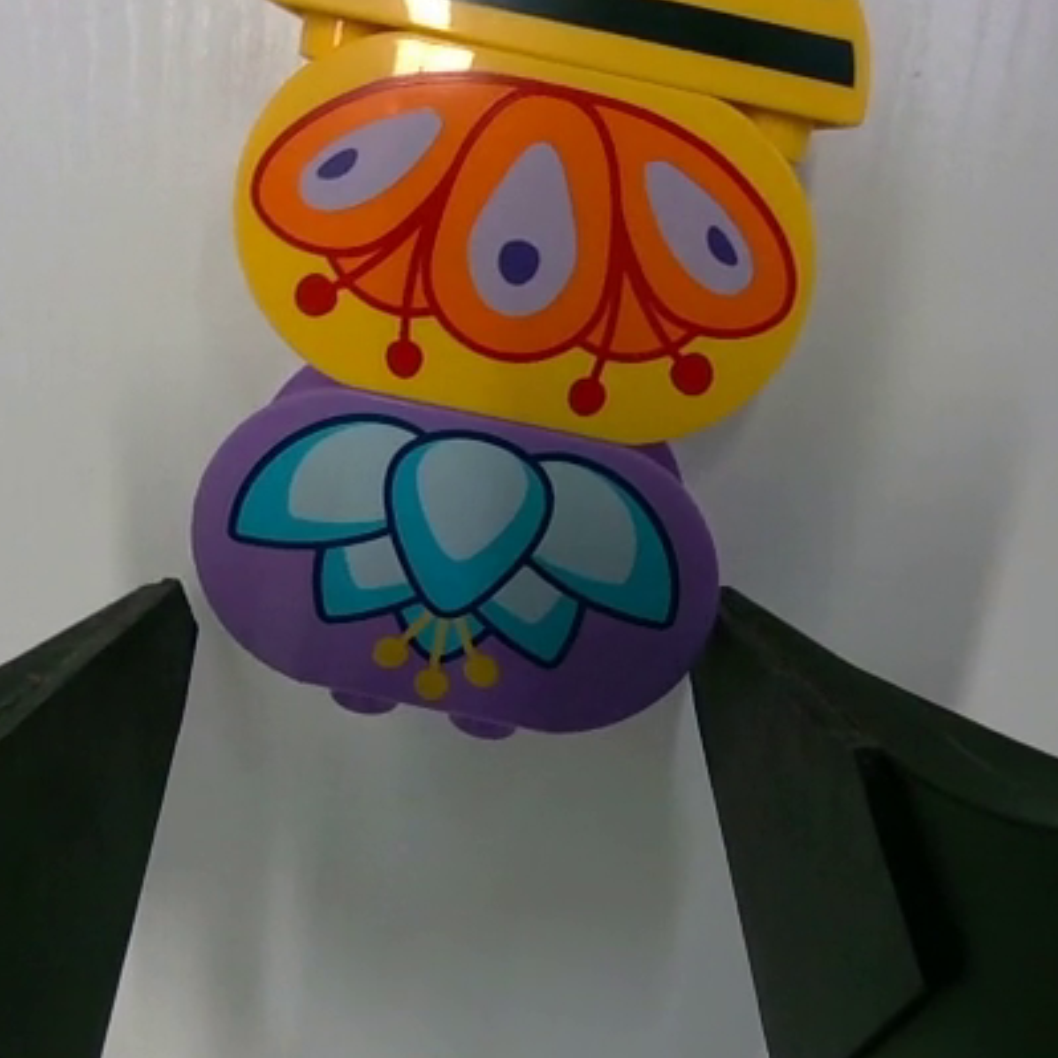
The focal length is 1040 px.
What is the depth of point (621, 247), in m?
0.108
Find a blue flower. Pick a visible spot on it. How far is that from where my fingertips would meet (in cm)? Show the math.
Where the fingertips would meet: at (434, 611), depth ≈ 14.9 cm
Blue flower: at (457, 534), depth ≈ 12.1 cm
Ahead = object depth − fingertip depth = 12.1 − 14.9 = -2.8 cm
Right of the fingertips ≈ 0.4 cm
Down from the fingertips ≈ -1.2 cm
Total distance = √(ahead² + right² + down²) = √((-2.8)² + 0.4² + (-1.2)²) = 3.1 cm
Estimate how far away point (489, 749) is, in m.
0.163
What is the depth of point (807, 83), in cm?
10.3
